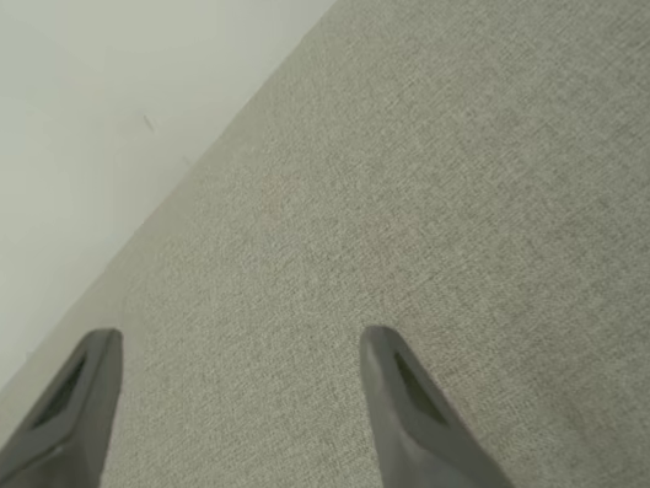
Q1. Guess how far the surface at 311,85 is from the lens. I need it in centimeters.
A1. The depth of the surface at 311,85 is 32.9 centimeters.

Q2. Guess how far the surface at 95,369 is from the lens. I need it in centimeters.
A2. The depth of the surface at 95,369 is 9.0 centimeters.

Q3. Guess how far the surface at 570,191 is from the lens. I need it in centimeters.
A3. The depth of the surface at 570,191 is 17.8 centimeters.

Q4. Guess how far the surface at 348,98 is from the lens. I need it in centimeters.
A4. The depth of the surface at 348,98 is 28.8 centimeters.

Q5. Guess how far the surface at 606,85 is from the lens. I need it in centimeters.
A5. The depth of the surface at 606,85 is 18.7 centimeters.

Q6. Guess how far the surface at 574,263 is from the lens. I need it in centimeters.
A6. The depth of the surface at 574,263 is 16.7 centimeters.

